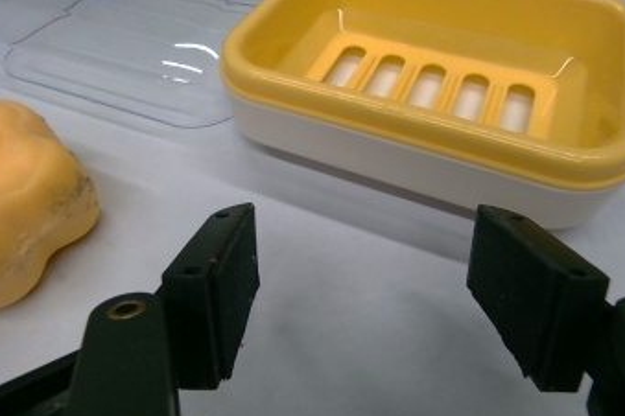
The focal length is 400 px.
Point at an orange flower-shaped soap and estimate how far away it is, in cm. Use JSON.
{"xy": [2, 199], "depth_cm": 10.4}
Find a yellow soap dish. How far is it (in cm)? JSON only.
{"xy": [454, 100], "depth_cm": 15.5}
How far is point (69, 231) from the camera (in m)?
0.120
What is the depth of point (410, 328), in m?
0.113
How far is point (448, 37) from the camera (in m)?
0.166
